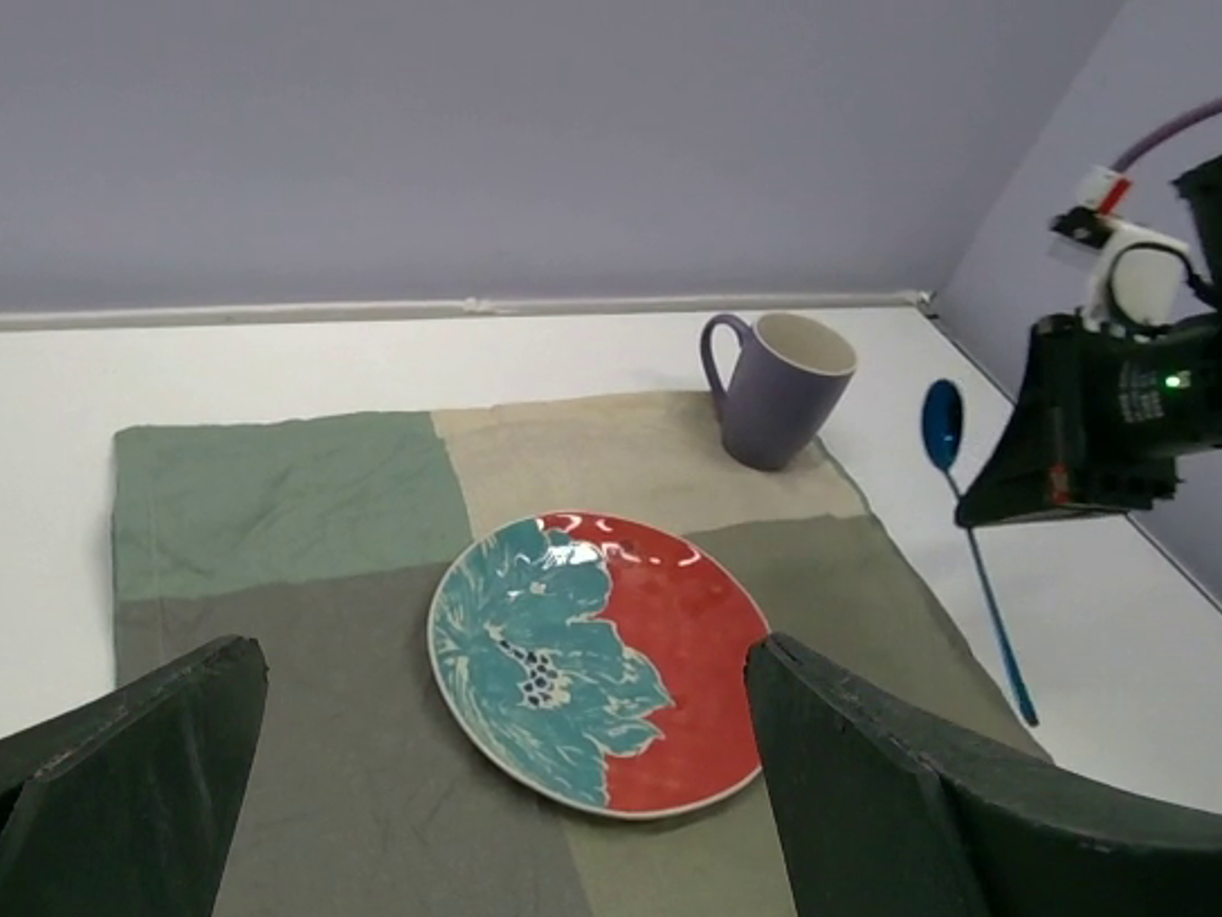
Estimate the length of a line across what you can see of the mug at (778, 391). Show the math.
Real span ≈ 11.8 cm
Endpoints: (778, 313), (778, 470)
Span in pixels = 470 − 313 = 157 px
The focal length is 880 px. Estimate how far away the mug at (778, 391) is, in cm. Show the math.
Depth = focal length × real span ÷ span in pixels = 880 × 11.8 ÷ 157 = 66.1 cm
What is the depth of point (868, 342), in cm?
86.4
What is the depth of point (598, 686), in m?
0.512
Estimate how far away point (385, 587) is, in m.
0.526
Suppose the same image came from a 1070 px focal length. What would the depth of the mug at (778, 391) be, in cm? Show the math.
Depth = focal length × real span ÷ span in pixels = 1070 × 11.8 ÷ 157 = 80.4 cm
